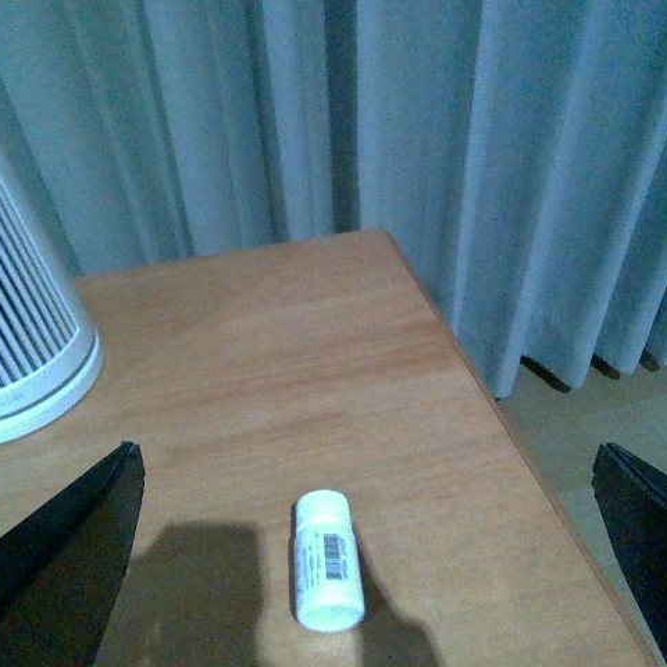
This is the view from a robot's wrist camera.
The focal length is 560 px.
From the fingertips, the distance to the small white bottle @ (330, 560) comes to 15.4cm.
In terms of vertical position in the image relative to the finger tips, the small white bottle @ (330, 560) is further down.
